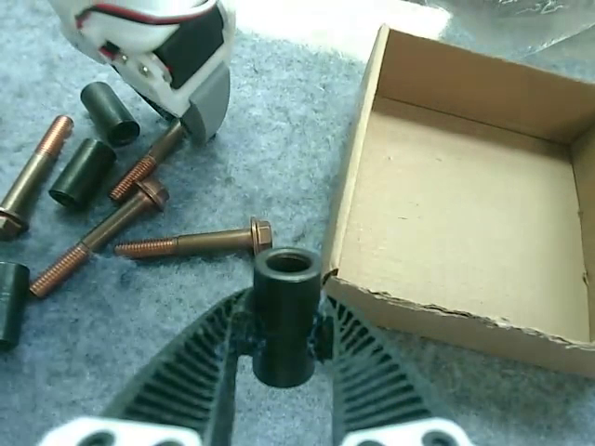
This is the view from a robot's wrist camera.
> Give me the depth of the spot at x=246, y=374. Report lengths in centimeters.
18.7
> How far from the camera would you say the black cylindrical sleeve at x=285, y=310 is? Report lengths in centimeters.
10.9
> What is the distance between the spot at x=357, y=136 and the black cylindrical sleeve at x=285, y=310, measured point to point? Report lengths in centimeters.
10.7
